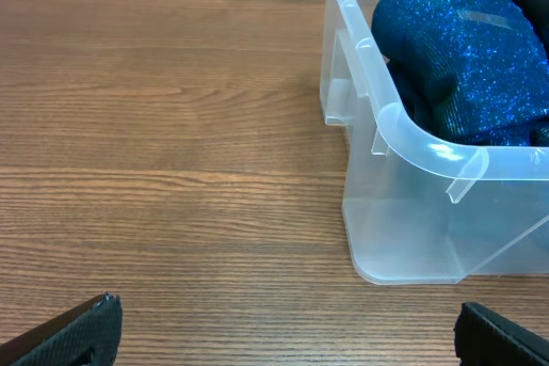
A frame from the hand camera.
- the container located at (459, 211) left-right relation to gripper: right
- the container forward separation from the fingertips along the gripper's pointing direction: 8.0 cm
